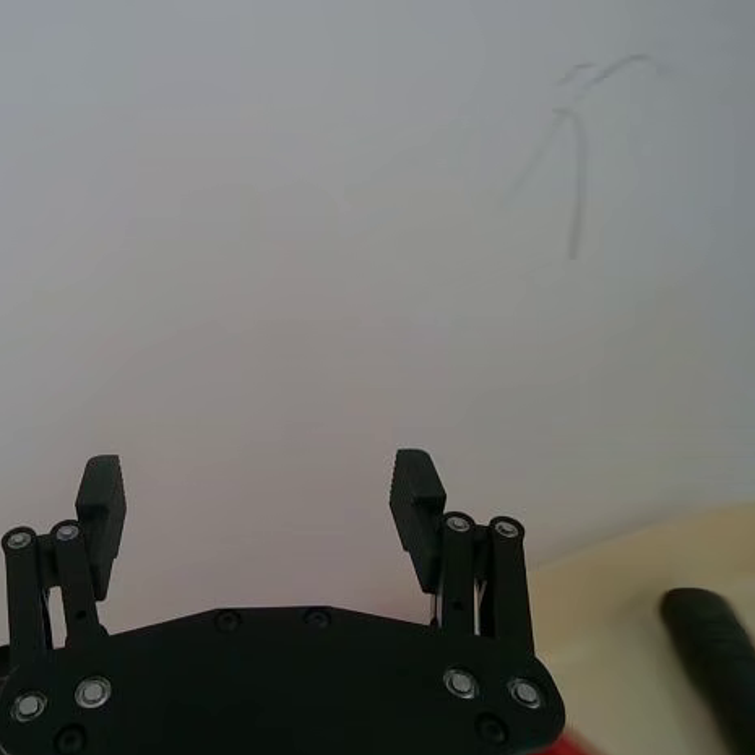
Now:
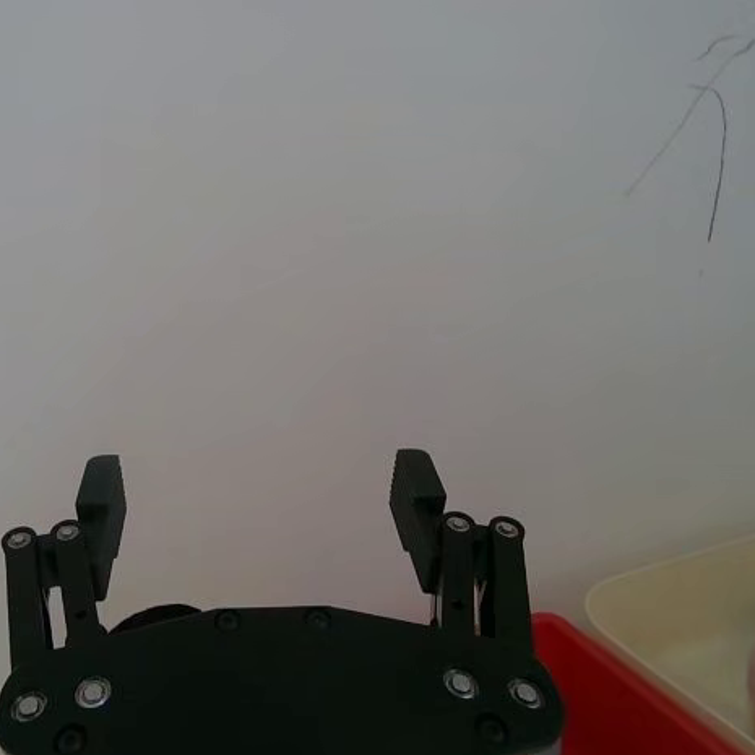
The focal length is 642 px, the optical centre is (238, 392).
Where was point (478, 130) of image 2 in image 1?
[356, 142]
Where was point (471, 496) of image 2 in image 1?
[358, 510]
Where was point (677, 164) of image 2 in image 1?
[548, 184]
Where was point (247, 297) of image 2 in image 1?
[119, 308]
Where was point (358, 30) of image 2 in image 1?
[232, 33]
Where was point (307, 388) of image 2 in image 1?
[185, 403]
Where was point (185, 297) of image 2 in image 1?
[51, 308]
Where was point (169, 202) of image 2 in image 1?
[31, 205]
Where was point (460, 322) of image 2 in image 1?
[342, 335]
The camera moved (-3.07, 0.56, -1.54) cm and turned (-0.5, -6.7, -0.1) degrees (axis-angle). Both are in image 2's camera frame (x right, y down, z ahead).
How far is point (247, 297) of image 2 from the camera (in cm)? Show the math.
In image 1: (119, 308)
Lens distortion: small
With the camera's turn undone = (119, 308) rotated by (0.5, 6.7, 0.1) degrees = (195, 303)
Parallax in x = 195 - 247 = -52 px
Pixels from centre = 195 - 238 = -43 px
Depth = (focal length × move right - pixels from centre × move ahead) / parallax = (642 × (-3.07) - (-43) × (-1.54)) / (-52) = (-1970.94 - 66.22) / (-52) = -2037.16 / (-52) = 39.2 cm
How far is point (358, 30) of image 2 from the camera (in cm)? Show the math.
In image 1: (232, 33)
Lens distortion: small
With the camera's turn undone = (232, 33) rotated by (0.5, 6.7, 0.1) degrees = (308, 24)
Parallax in x = 308 - 358 = -50 px
Pixels from centre = 308 - 238 = 70 px
Depth = (focal length × move right - pixels from centre × move ahead) / parallax = (642 × (-3.07) - 70 × (-1.54)) / (-50) = (-1970.94 - (-107.8)) / (-50) = -1863.14 / (-50) = 37.3 cm
